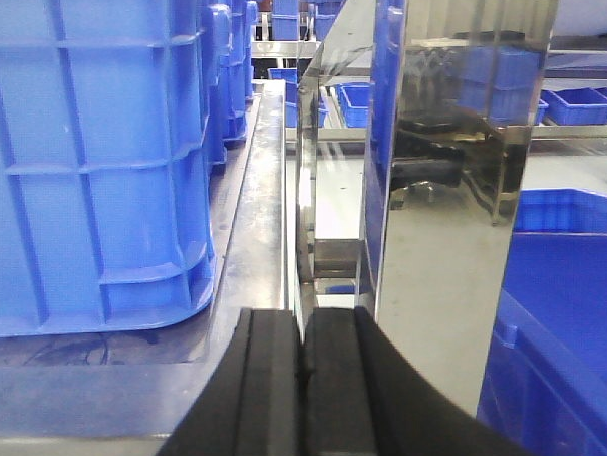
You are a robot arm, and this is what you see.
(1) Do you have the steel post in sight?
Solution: yep
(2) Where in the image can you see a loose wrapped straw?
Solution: I can't tell, because I don't see any loose wrapped straw.
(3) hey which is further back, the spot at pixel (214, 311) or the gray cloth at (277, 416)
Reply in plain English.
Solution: There isn't a gray cloth in this view.
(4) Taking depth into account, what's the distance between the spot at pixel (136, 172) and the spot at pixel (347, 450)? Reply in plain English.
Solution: From the spot at pixel (136, 172) to the spot at pixel (347, 450) it is 17.6 cm.
